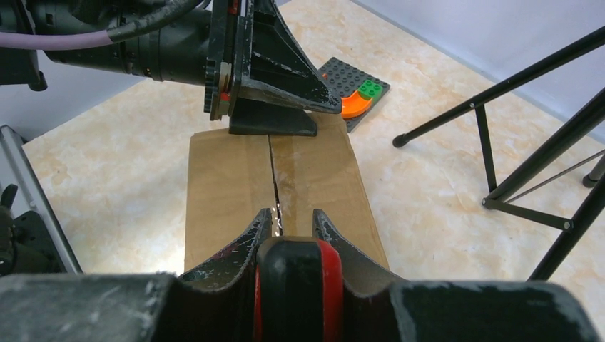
the grey baseplate located at 357,75 to the green brick located at 369,89 straight line = 0.058 m.
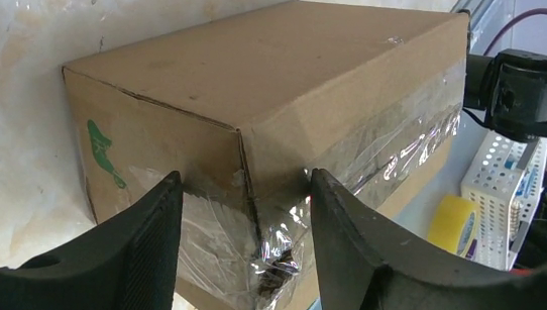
the white basket located at 506,185 to the yellow tape roll located at 460,223 straight line = 0.119 m.
